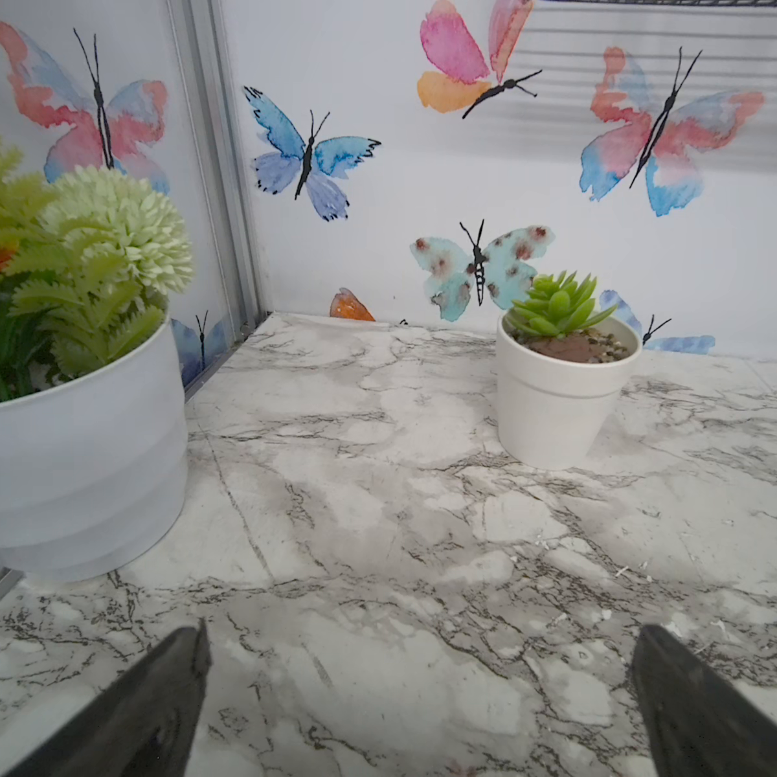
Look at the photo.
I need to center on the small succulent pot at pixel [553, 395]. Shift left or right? Right
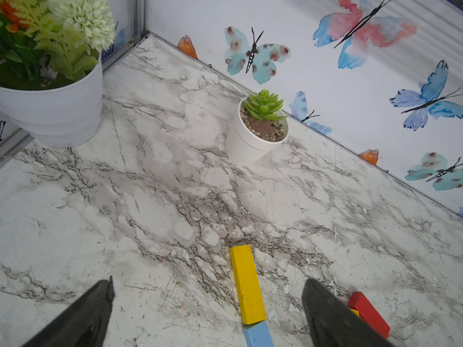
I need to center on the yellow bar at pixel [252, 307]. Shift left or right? Right
